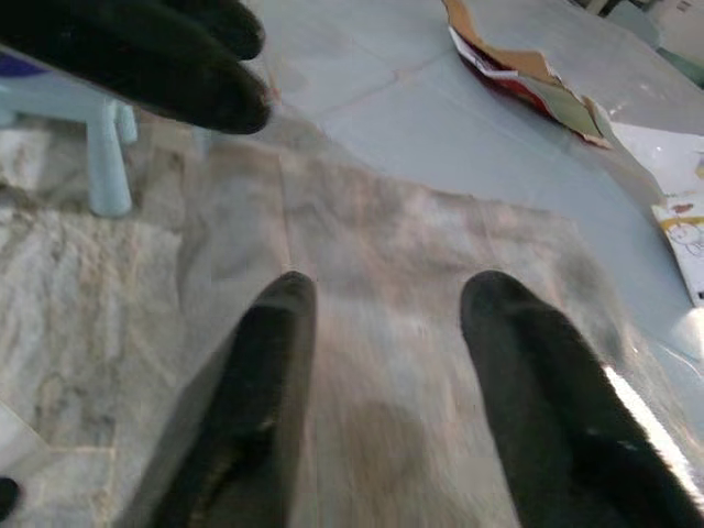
For my depth test, please say which of the surface at (496, 86) and the surface at (270, 296) is the farther object.

surface at (496, 86)

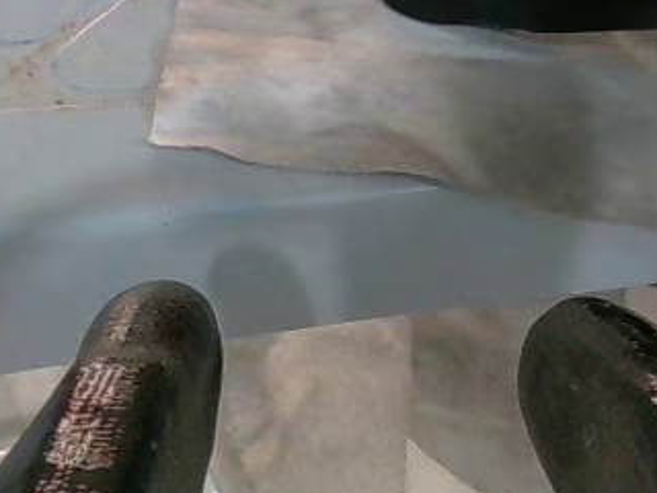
For my depth test, please say which of the surface at (128, 229) and the surface at (7, 17) is the farther object.

surface at (7, 17)

